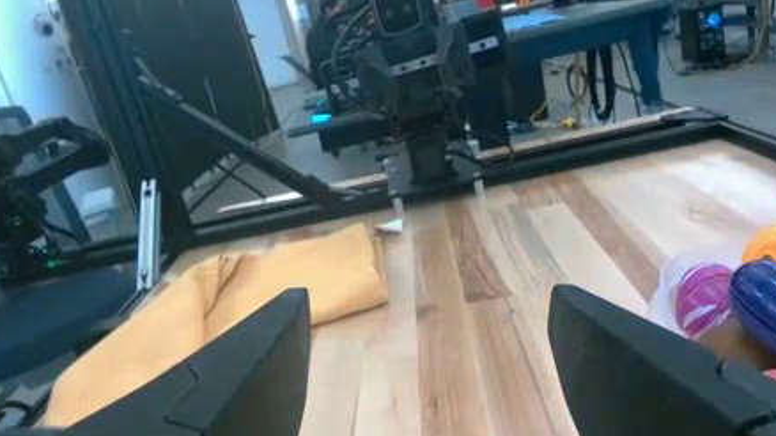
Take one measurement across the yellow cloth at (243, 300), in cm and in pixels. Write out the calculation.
Physical size: about 31.0 cm
Edges: (64, 371), (379, 248)
Apparent size = sqrt((379 - 64)^2 + (371 - 248)^2) = 338 px
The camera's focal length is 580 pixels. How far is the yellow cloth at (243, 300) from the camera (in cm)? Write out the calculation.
Distance = focal length * physical size / apparent size = 580 * 31.0 / 338 = 53.2 cm
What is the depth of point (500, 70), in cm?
57.7
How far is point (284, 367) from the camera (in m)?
0.085
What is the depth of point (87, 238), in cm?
88.7
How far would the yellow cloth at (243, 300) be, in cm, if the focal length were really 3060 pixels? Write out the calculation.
Distance = focal length * physical size / apparent size = 3060 * 31.0 / 338 = 280.7 cm
